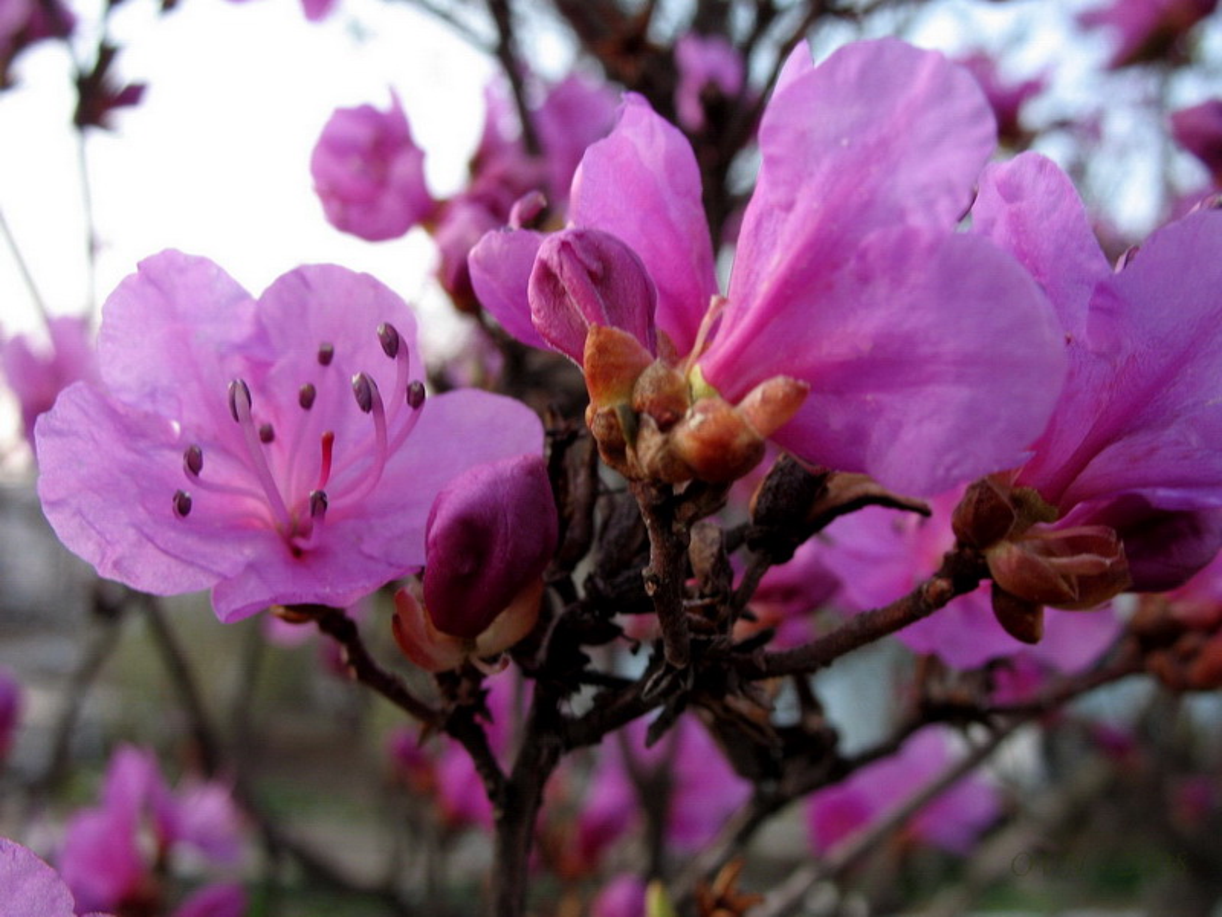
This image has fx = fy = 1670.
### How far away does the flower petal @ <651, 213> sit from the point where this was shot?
4 in

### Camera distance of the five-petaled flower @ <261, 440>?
5 in

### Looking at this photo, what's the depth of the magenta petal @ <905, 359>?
4 in

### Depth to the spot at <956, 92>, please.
4 in

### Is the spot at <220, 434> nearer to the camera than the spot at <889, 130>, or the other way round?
The spot at <889, 130>

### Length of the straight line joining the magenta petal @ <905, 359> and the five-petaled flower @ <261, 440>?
2 in

